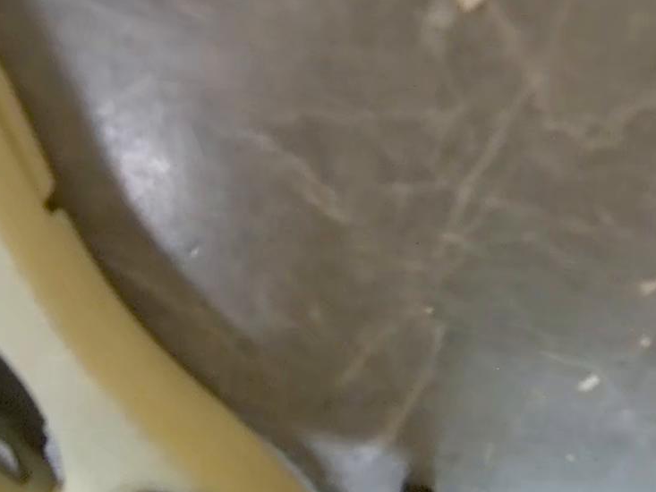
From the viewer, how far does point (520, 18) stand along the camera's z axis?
0.060m

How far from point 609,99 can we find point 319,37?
0.103 ft

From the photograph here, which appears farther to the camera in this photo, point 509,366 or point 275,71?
point 509,366

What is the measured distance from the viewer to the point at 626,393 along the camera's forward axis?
8.9 centimetres

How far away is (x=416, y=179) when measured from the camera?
0.070m

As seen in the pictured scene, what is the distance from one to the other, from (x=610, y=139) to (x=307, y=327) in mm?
43

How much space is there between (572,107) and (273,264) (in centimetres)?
3.9

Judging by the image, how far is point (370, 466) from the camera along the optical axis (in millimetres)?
98

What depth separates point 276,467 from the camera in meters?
0.091

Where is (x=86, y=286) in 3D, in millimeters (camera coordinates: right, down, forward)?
(-29, 4, 72)

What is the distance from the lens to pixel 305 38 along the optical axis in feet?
0.199

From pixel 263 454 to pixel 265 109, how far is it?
48 millimetres

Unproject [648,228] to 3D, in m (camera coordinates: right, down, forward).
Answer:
(0.038, -0.002, 0.074)

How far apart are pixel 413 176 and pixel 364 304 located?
0.019m

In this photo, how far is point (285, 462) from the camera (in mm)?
95

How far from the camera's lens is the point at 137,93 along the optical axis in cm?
6.4

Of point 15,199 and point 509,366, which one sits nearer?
point 15,199

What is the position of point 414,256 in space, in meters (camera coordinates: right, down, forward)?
(0.011, 0.001, 0.076)

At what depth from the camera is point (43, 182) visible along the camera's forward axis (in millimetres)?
67

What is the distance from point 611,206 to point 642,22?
0.020 m
